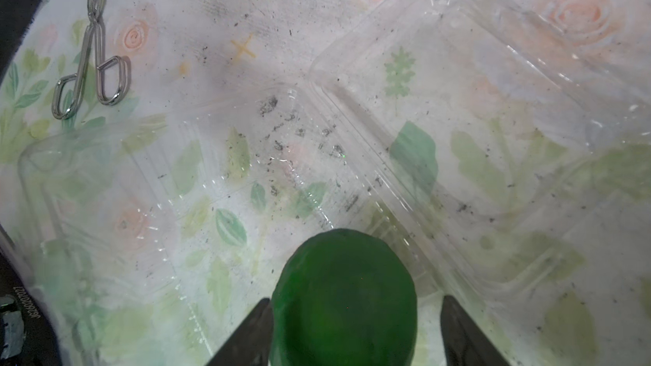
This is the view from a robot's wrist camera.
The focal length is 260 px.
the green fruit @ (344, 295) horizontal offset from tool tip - left: 0.5 cm
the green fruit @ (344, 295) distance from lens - 11.0 cm
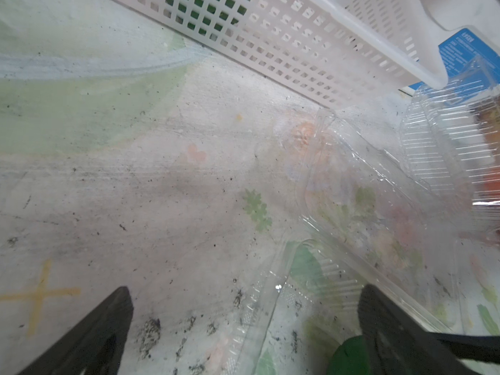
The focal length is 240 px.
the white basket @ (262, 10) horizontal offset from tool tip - right: 1.0 cm
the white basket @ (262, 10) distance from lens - 18.1 cm
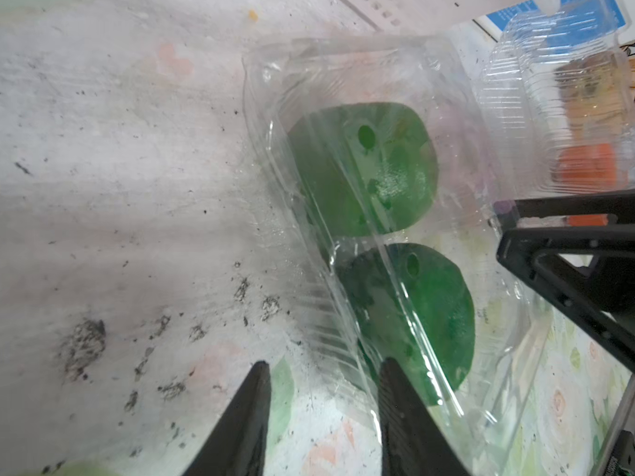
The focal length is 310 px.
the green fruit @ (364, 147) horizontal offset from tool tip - right: 1.5 cm
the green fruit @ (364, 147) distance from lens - 13.5 cm
